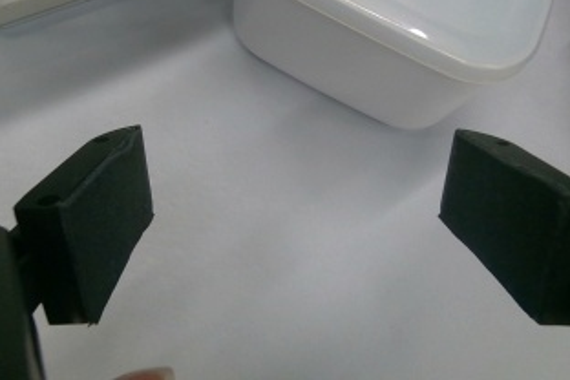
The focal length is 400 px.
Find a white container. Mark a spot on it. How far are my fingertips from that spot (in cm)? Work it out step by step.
Where the fingertips would meet: at (288, 143), depth ≈ 10.8 cm
White container: at (395, 24), depth ≈ 13.7 cm
Ahead = object depth − fingertip depth = 13.7 − 10.8 = 2.9 cm
Right of the fingertips ≈ 3.9 cm
Down from the fingertips ≈ -4.3 cm
Total distance = √(ahead² + right² + down²) = √(2.9² + 3.9² + (-4.3)²) = 6.5 cm
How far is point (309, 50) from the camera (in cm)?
16.9
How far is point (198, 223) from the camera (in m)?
0.163
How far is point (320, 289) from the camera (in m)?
0.162
